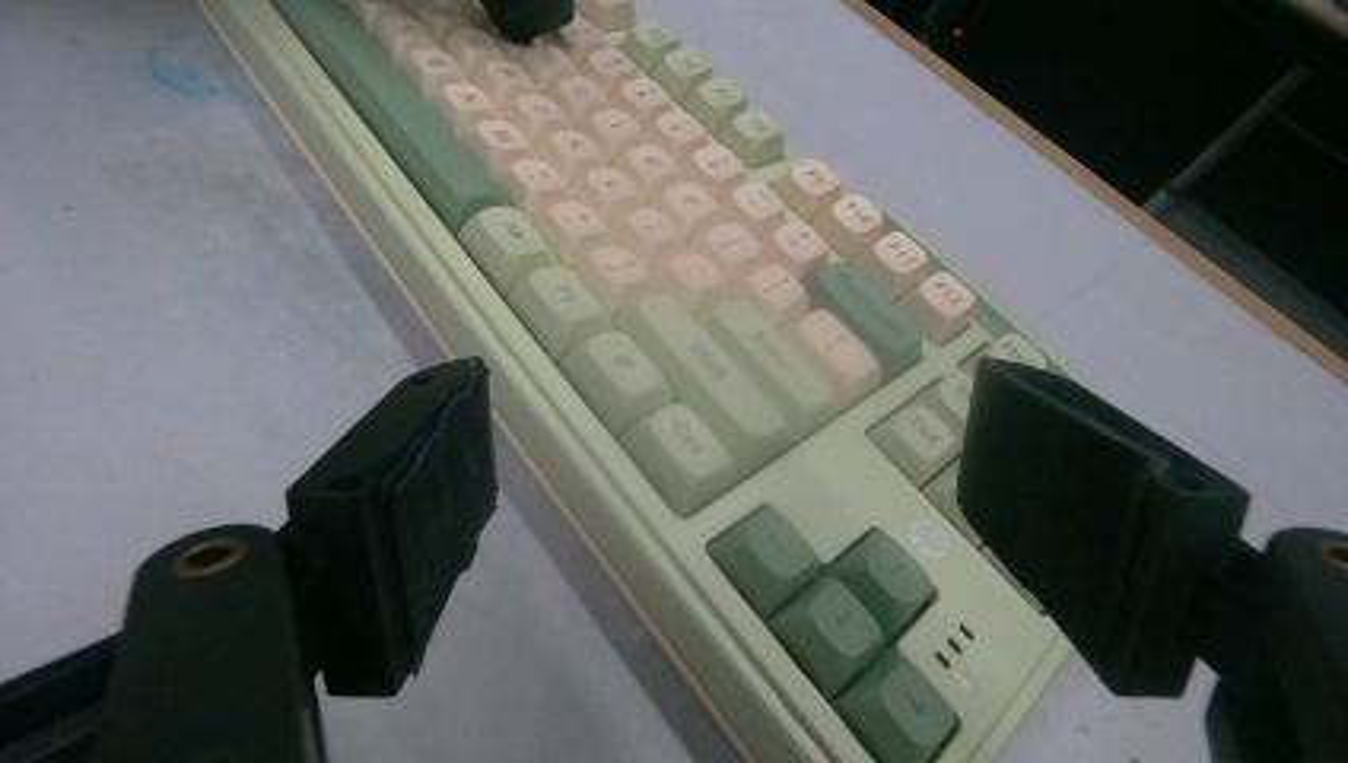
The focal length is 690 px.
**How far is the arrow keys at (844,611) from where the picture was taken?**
About 14 centimeters.

